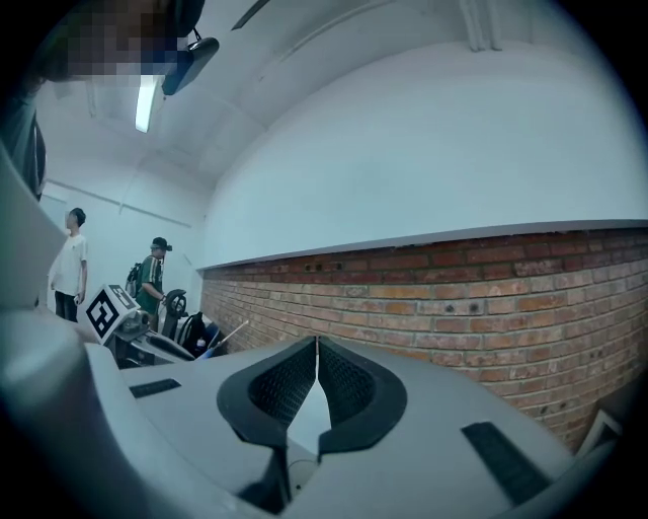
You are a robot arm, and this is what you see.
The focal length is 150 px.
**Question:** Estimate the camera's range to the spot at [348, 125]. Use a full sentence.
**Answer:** Measured from the camera, the spot at [348, 125] is 730 mm away.

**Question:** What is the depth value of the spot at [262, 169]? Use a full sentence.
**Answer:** The distance between the lens and the spot at [262, 169] is 1237 mm.

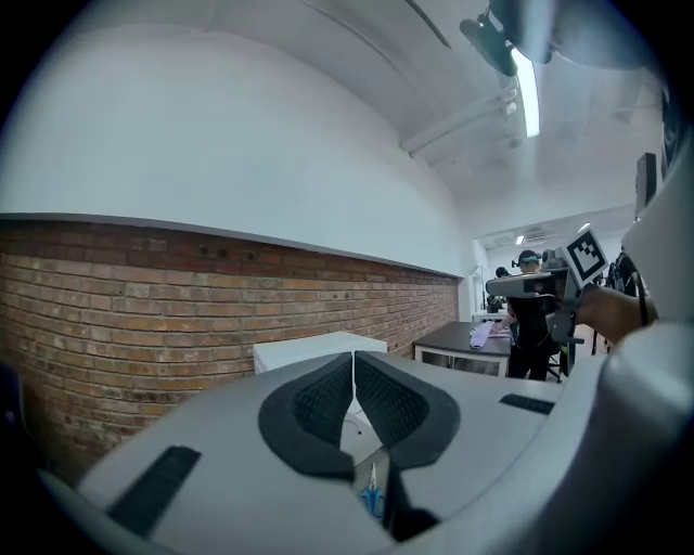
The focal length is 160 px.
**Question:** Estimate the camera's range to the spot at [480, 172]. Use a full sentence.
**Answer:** Measured from the camera, the spot at [480, 172] is 2471 mm away.

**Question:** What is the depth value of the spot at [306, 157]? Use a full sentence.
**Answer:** The distance between the lens and the spot at [306, 157] is 744 mm.

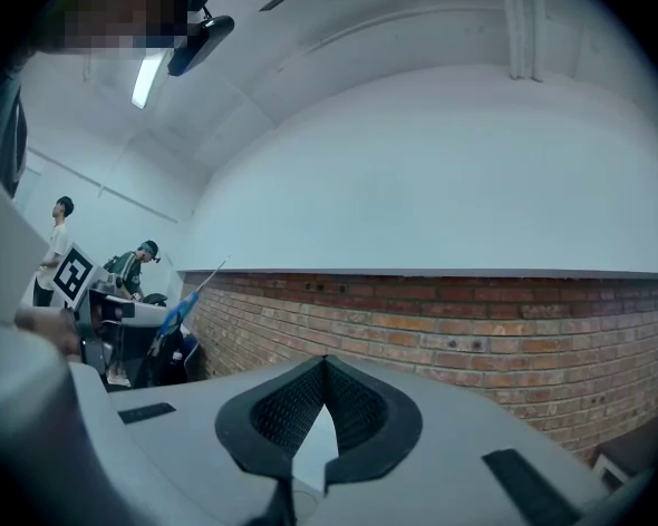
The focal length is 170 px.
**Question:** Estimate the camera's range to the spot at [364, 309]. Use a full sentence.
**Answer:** Measured from the camera, the spot at [364, 309] is 689 mm away.

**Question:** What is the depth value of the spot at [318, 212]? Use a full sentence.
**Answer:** The distance between the lens and the spot at [318, 212] is 797 mm.

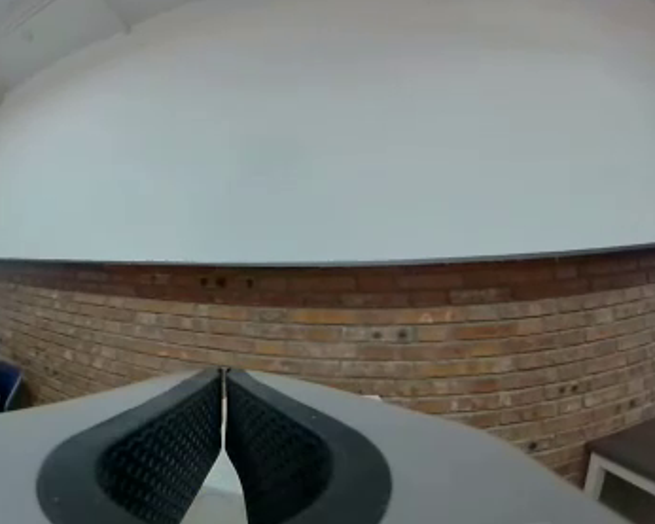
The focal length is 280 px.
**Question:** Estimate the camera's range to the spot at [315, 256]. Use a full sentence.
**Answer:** Measured from the camera, the spot at [315, 256] is 952 mm away.

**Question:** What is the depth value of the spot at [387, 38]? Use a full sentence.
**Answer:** The distance between the lens and the spot at [387, 38] is 1134 mm.

